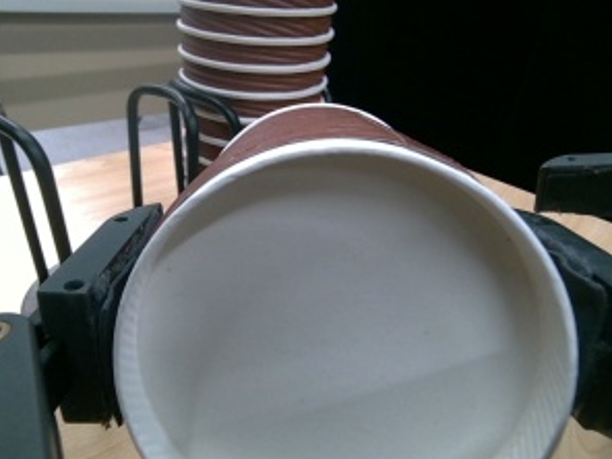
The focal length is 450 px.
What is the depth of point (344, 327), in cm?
7.1
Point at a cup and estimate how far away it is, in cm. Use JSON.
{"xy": [344, 331], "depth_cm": 7.1}
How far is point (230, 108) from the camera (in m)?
0.23
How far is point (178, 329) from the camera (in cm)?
7.2
